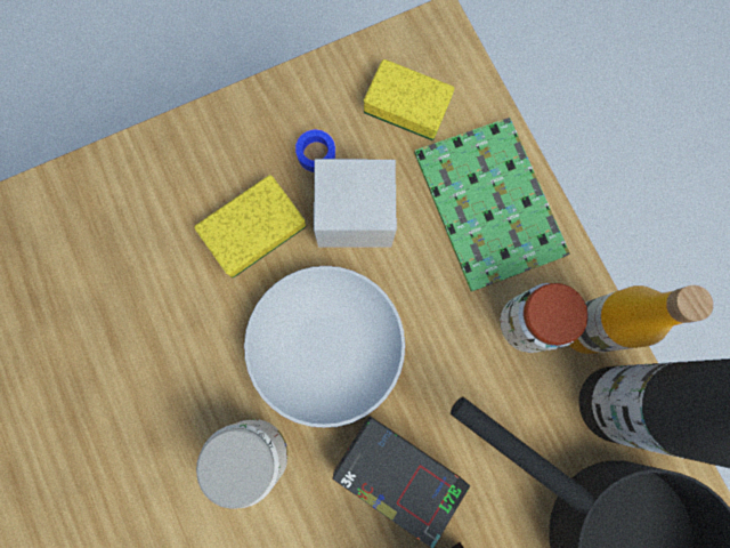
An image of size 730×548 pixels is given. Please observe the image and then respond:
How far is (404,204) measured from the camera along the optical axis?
73.8cm

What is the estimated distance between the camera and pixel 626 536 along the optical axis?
67.0cm

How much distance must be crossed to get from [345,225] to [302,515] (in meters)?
0.327

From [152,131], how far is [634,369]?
0.622 meters

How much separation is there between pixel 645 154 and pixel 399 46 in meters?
1.067

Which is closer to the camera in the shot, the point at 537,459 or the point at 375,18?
the point at 537,459

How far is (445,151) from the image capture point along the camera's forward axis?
0.741m

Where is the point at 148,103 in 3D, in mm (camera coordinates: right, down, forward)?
(-572, -451, 1580)

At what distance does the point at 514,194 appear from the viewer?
73.2cm

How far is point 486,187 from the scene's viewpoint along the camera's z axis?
73.3 centimetres

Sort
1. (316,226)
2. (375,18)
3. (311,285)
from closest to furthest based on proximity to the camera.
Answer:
(316,226)
(311,285)
(375,18)

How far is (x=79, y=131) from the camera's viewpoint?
156.2 cm

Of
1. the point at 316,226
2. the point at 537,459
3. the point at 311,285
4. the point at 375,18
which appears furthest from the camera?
the point at 375,18

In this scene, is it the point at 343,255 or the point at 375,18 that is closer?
the point at 343,255

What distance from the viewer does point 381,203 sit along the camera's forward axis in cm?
65.1

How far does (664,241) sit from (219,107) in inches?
49.00

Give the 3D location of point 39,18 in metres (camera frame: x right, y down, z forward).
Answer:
(-0.881, -0.690, 1.617)

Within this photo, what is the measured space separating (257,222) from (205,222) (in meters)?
0.060

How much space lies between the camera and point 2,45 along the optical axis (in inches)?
63.04

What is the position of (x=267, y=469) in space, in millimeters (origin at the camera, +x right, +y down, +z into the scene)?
(-93, 186, 570)

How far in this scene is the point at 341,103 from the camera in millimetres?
760

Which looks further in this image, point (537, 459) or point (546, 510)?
point (546, 510)

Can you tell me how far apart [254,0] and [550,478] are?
1502 mm
